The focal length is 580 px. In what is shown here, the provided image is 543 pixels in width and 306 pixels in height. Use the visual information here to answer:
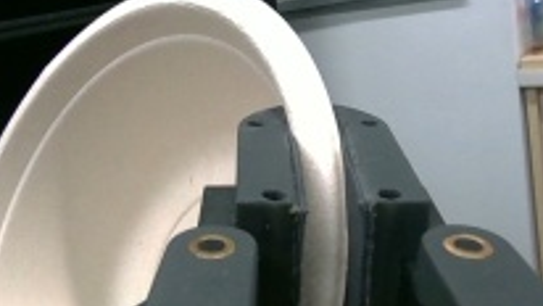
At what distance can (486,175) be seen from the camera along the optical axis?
149.7 centimetres

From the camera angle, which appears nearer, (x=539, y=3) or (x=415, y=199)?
(x=415, y=199)

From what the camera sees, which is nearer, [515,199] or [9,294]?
[9,294]

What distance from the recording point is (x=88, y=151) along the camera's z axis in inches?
8.03

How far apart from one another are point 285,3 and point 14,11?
0.759 m

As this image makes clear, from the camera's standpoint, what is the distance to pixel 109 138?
0.664 ft

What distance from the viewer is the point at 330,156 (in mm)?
94

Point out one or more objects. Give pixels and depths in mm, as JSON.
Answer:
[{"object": "plate", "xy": [138, 199], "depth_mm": 204}]

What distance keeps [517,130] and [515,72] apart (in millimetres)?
145

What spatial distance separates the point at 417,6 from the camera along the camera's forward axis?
1452 mm

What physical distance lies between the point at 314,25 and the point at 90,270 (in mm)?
1528

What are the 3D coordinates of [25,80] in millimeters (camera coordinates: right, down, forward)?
(-558, -164, 1274)

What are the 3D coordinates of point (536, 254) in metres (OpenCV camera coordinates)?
(0.679, 0.259, 1.498)

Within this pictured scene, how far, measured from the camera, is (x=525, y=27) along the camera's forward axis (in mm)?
1364

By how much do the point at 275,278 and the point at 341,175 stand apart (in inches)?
0.84

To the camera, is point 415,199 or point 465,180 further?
point 465,180

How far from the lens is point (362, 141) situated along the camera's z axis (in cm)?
9.5

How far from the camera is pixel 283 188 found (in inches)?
3.21
